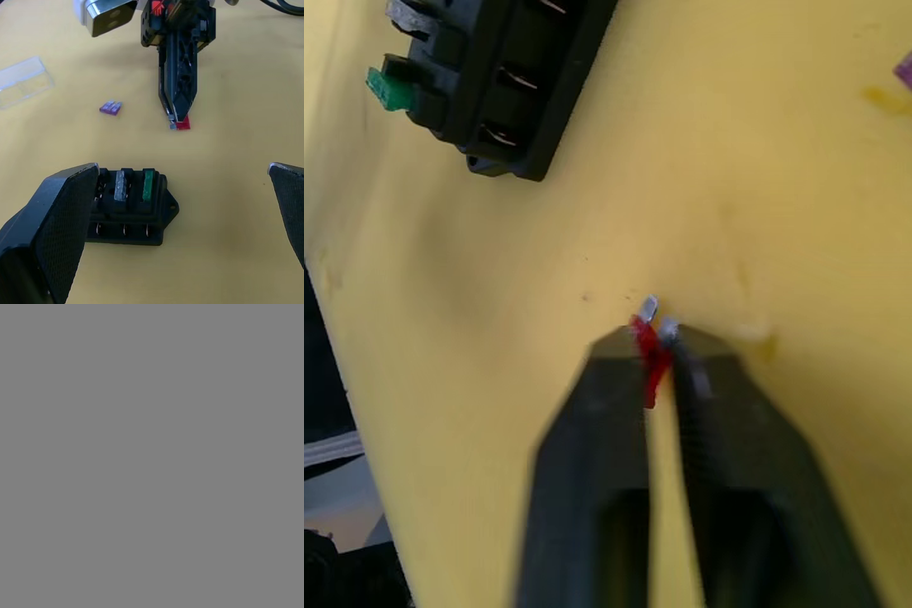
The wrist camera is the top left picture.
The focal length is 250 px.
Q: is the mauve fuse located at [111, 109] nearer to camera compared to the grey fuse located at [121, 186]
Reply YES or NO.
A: NO
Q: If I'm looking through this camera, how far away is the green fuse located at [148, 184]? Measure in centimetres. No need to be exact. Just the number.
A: 16
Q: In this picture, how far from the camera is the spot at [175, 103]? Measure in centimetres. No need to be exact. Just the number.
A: 21
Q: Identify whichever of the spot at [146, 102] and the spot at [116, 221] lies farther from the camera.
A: spot at [146, 102]
